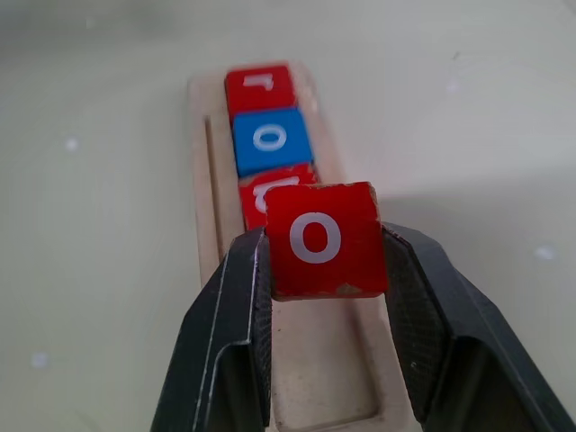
Question: From where this photo was taken, how far away is the spot at pixel (x=422, y=195)? (Unit: millimeters)
Answer: 143 mm

Question: Estimate depth: the spot at pixel (x=202, y=320). (Unit: millimeters)
Answer: 63 mm

Question: Let me know the depth of the spot at pixel (x=222, y=319). (Unit: millimeters)
Answer: 63 mm

Question: I'd like to know which is nearer the camera: the spot at pixel (x=399, y=313) or the spot at pixel (x=206, y=149).
Answer: the spot at pixel (x=399, y=313)

Question: Check whether the distance from the camera to the spot at pixel (x=218, y=331) exceeds 30 mm.
Answer: yes

Question: From this vantage point, how far off is the spot at pixel (x=257, y=307)? (Unit: millimeters)
Answer: 67 mm

